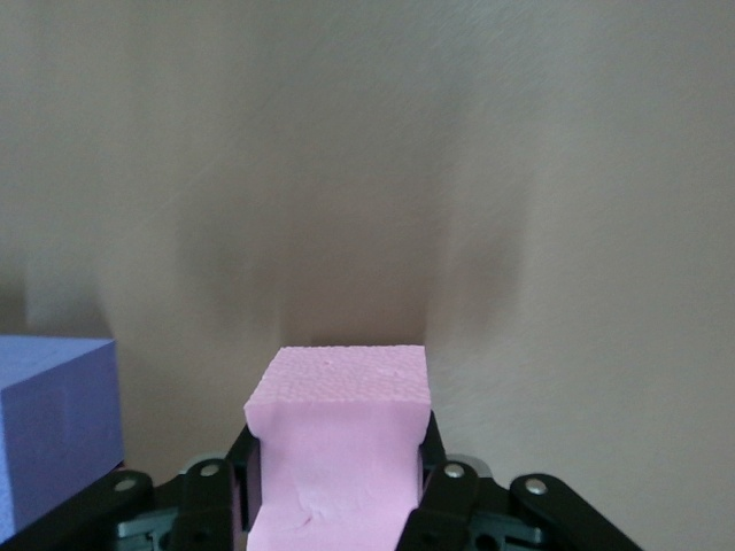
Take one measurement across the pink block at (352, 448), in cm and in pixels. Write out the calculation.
Actual size ≈ 4.7 cm
Edge pixels: (260, 450), (416, 447)
Apparent size = √((416 − 260)² + (450 − 447)²) = 156 px
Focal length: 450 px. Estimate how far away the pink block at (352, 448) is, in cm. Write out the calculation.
Depth = focal length × actual size / apparent size = 450 × 4.7 / 156 = 13.6 cm
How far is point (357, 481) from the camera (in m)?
0.132
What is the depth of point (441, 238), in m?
0.184
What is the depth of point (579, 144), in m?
0.174
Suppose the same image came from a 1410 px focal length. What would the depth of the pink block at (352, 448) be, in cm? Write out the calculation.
Depth = focal length × actual size / apparent size = 1410 × 4.7 / 156 = 42.5 cm
